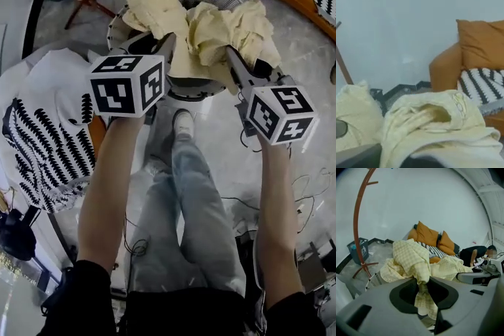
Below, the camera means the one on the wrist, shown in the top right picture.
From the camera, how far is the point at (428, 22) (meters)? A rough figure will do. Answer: 1.05 m
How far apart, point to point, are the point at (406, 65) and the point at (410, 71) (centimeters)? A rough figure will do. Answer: 9 cm
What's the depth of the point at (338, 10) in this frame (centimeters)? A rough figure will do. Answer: 77 cm
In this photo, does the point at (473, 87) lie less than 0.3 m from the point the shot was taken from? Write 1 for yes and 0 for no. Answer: 0
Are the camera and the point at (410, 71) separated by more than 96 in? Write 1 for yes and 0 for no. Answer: 0
